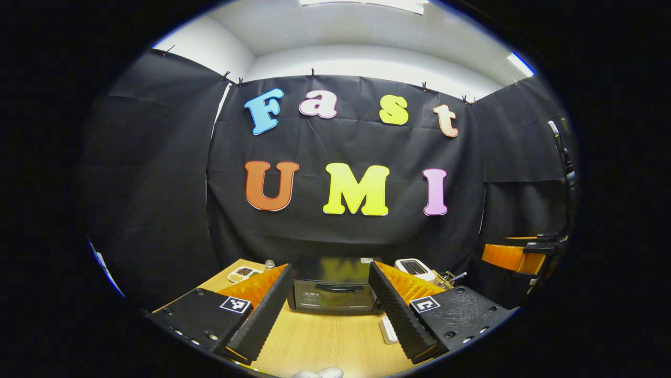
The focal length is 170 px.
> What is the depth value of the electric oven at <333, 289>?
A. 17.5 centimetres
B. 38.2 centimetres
B.
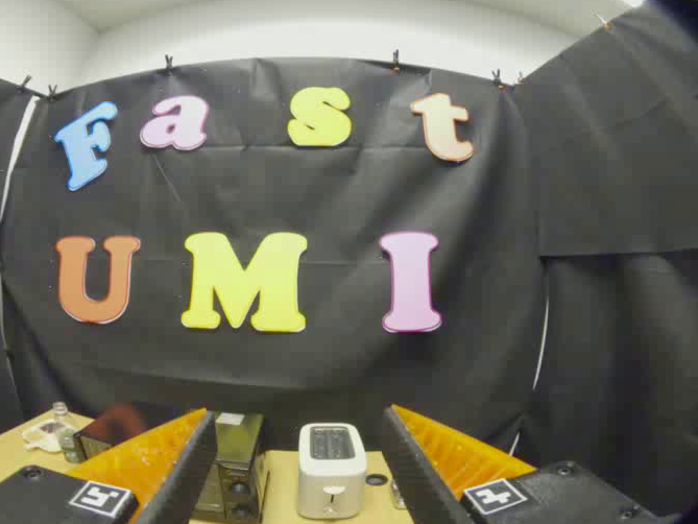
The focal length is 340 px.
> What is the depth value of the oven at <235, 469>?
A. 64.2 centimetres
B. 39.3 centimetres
B.
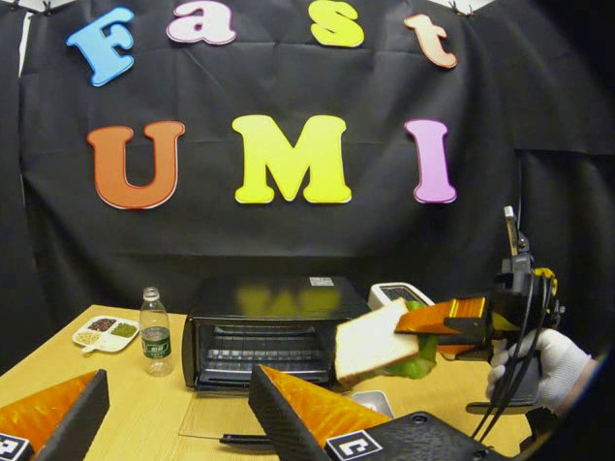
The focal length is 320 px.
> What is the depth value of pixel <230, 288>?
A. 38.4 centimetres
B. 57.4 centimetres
B.
